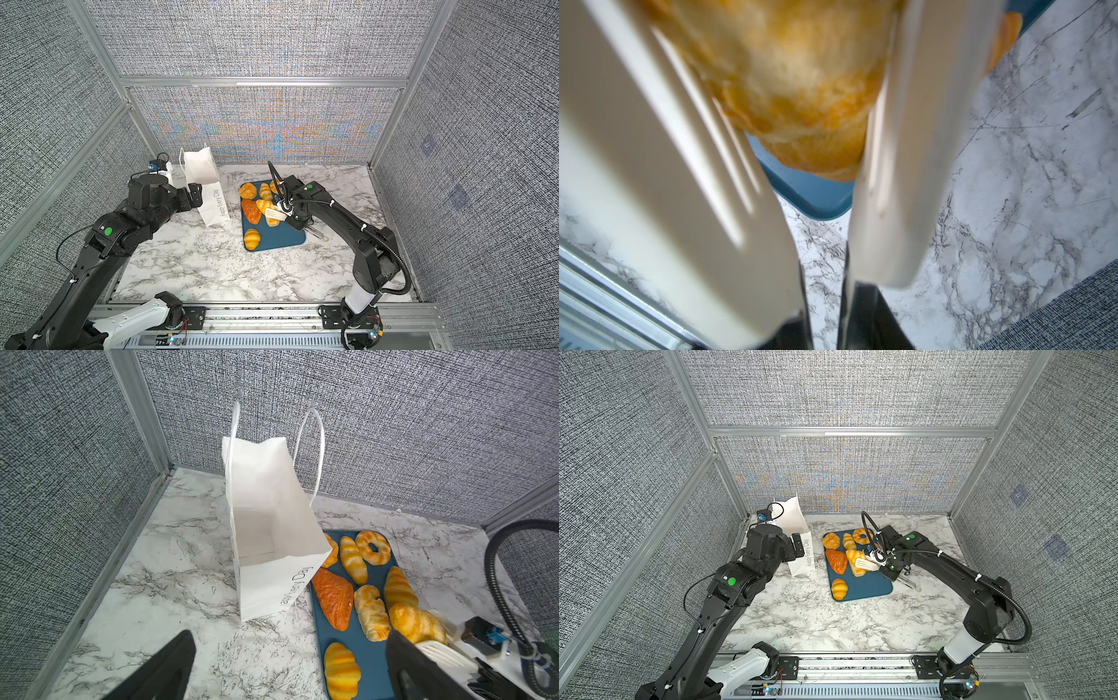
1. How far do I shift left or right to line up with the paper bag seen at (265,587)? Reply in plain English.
In the left-right direction, the paper bag seen at (265,587) is displaced from the claw by 1.1 inches left.
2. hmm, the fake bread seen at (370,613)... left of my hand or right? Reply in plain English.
To center on the fake bread seen at (370,613), the arm must translate right.
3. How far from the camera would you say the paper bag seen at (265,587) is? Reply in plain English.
Relative to the camera, the paper bag seen at (265,587) sits at a depth of 10.9 inches.
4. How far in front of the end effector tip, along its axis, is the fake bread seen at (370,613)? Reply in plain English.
Ignoring sideways offset, the fake bread seen at (370,613) is ahead of the fingertips along the gripper's pointing direction by 9.7 inches.
